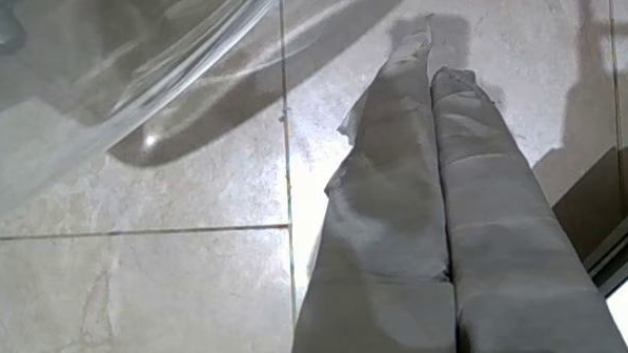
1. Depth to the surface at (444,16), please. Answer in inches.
about 26.0 inches
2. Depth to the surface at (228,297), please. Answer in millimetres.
about 683 millimetres
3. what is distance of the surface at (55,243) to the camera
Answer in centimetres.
about 69.2 centimetres
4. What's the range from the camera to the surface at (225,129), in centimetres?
about 67.7 centimetres
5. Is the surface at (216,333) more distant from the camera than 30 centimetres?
yep
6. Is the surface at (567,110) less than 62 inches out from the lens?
yep
